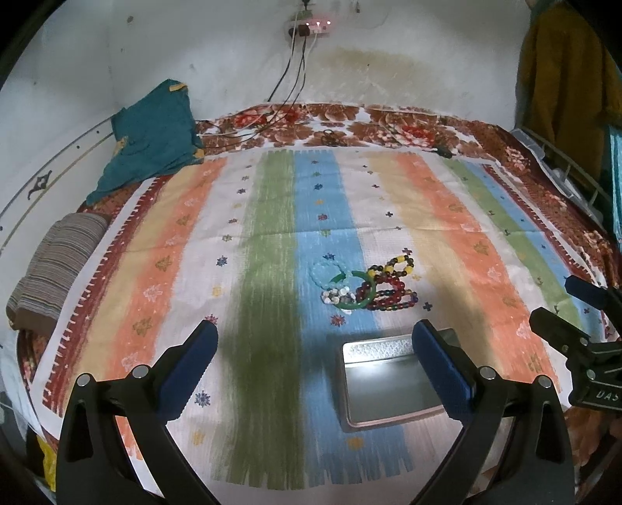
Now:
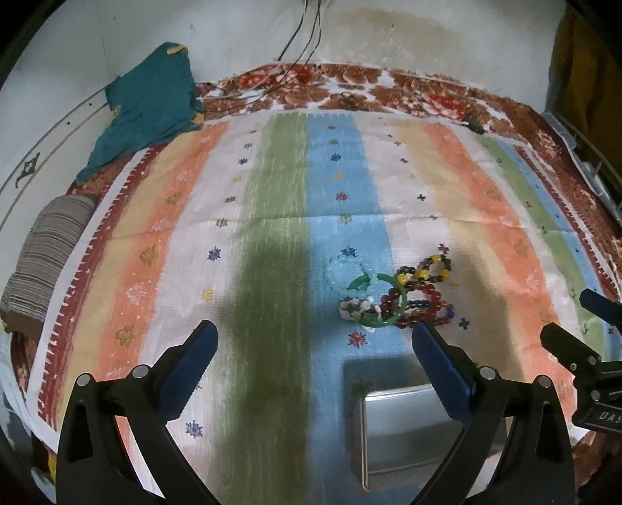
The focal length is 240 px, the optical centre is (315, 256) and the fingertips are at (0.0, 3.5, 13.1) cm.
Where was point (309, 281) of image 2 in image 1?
[298, 278]
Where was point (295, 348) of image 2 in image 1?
[289, 326]
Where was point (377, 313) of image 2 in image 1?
[352, 299]
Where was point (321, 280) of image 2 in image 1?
[307, 277]
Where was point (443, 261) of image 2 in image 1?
[407, 260]
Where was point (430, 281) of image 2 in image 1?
[395, 275]
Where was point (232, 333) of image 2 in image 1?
[238, 317]
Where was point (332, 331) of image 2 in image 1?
[318, 313]
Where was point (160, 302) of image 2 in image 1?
[175, 298]
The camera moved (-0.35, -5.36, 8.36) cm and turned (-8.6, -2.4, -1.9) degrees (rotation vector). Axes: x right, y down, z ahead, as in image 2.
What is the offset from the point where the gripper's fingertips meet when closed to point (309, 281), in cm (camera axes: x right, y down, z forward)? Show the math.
Match in image 1: (298, 278)
Lens distortion: small
Corrected for the turn = (298, 278) rotated by (8.6, 2.4, 1.9) degrees = (308, 241)
Shift in y = 241 - 281 = -40 px
Pixels from centre = 241 - 256 = -15 px
Depth = (focal length * move down - pixels from centre * move ahead) / shift = (240 * (-5.36) - (-15) * 8.36) / (-40) = (-1286.4 - (-125.4)) / (-40) = -1161 / (-40) = 29.0 cm
Right of the camera = (x - centre x) * depth / focal length = (309 - 315) * 29.0 / 240 = -0.7 cm
Down from the camera = (y - centre y) * depth / focal length = (281 - 256) * 29.0 / 240 = 3.0 cm
From the fingertips = (right, down, depth) - fingertips = (-0.7, 3.0, 29.0) - (0.0, 3.5, 13.1) = (-0.7, -0.5, 15.9) cm
Would closing now pinch that exact spot? no
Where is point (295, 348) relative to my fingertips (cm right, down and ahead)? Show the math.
Match in image 1: (289, 326)
Lens distortion: small
Corrected for the turn = (289, 326) rotated by (8.6, 2.4, 1.9) degrees = (298, 287)
Shift in y = 287 - 348 = -61 px
Pixels from centre = 287 - 256 = 31 px
Depth = (focal length * move down - pixels from centre * move ahead) / shift = (240 * (-5.36) - 31 * 8.36) / (-61) = (-1286.4 - 259.16) / (-61) = -1545.56 / (-61) = 25.3 cm
Right of the camera: about -2.2 cm
Down from the camera: about 10.3 cm
From the fingertips = (right, down, depth) - fingertips = (-2.2, 10.3, 25.3) - (0.0, 3.5, 13.1) = (-2.2, 6.8, 12.2) cm
Would closing now pinch that exact spot? no
